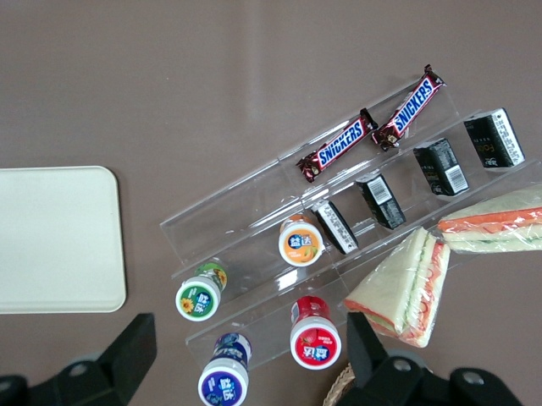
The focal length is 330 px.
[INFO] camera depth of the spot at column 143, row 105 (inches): 22.0
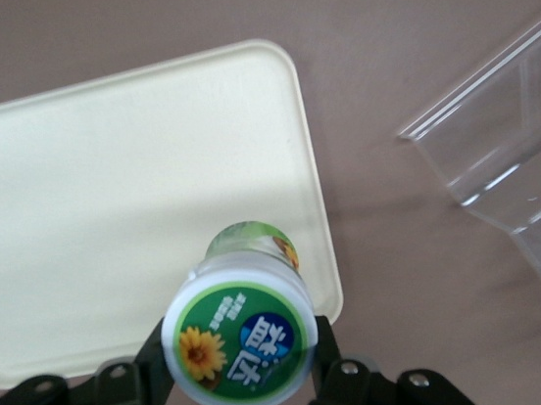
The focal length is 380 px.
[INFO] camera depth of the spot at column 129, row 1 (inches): 12.6
